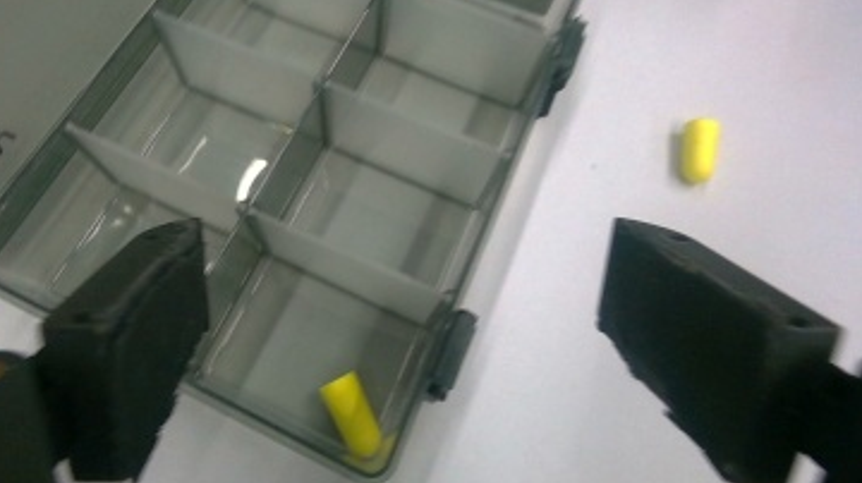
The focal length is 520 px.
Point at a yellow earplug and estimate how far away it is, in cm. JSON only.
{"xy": [353, 414], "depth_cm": 15.6}
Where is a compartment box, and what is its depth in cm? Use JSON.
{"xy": [355, 144], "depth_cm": 19.2}
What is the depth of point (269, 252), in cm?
18.2
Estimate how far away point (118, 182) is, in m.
0.190
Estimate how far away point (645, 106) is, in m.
0.216
